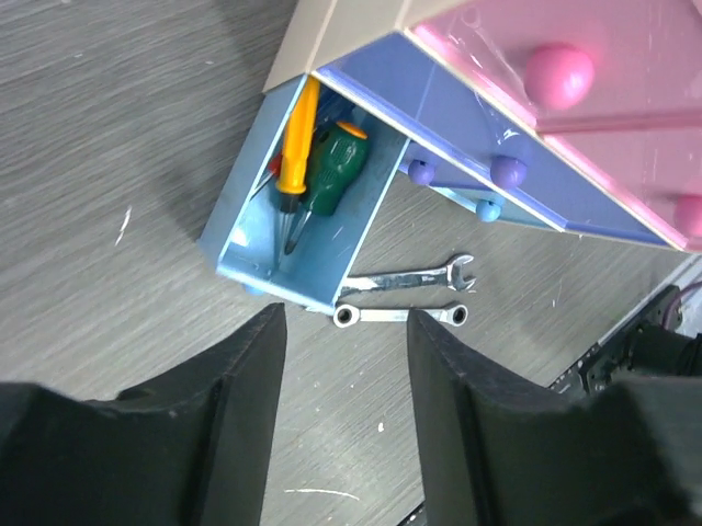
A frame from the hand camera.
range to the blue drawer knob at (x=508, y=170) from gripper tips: 0.13 metres.
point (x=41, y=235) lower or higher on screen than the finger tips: Higher.
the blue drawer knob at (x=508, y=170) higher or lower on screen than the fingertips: Higher.
